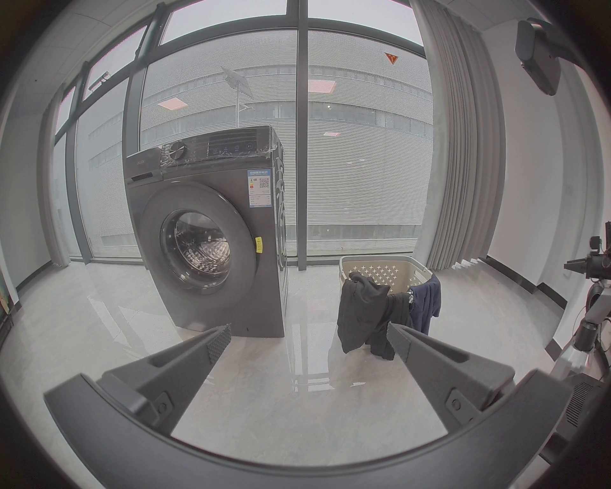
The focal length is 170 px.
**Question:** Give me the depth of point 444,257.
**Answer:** 1.158 meters

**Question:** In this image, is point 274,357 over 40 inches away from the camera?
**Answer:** no

